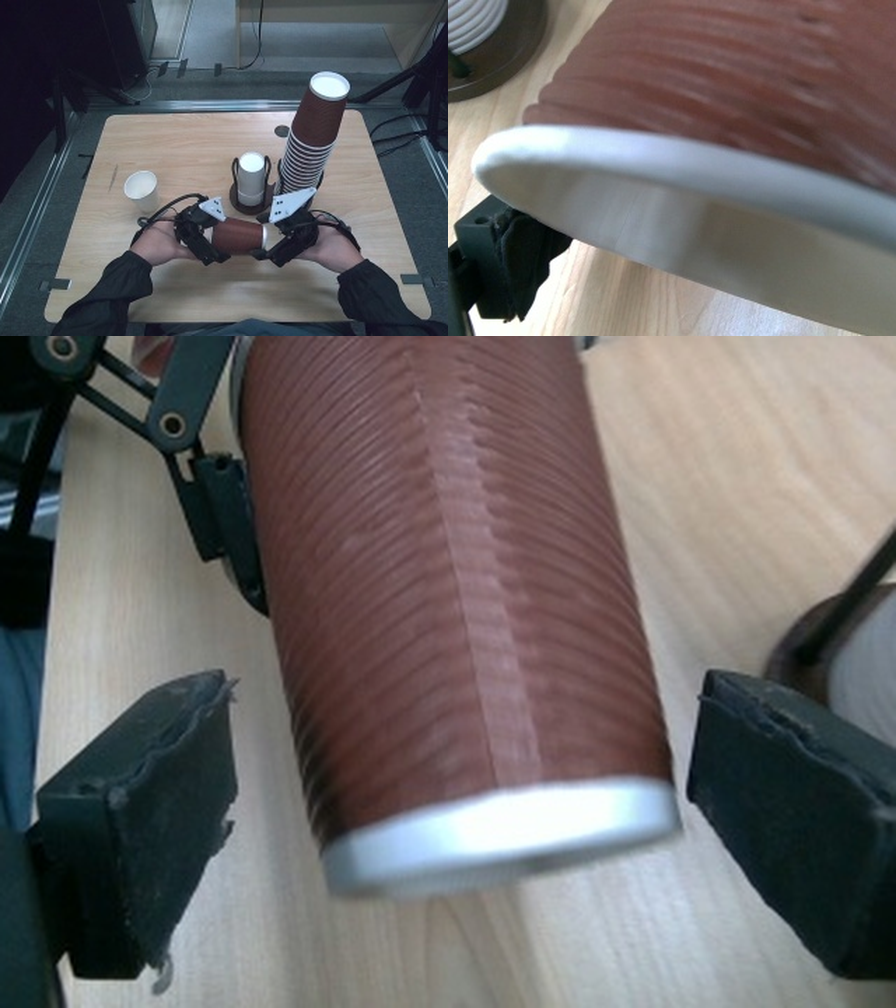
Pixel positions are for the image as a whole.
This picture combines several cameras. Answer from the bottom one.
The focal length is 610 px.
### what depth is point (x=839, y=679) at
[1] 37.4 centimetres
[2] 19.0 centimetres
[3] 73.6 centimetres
2

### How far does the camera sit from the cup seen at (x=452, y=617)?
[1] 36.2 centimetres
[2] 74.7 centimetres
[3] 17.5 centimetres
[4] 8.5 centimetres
4

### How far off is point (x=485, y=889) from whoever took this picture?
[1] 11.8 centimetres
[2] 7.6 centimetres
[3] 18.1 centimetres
3

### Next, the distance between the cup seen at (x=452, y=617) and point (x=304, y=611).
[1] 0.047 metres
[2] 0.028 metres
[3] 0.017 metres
2

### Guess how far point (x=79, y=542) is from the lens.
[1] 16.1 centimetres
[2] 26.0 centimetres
2

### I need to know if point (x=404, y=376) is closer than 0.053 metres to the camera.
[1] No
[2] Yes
1

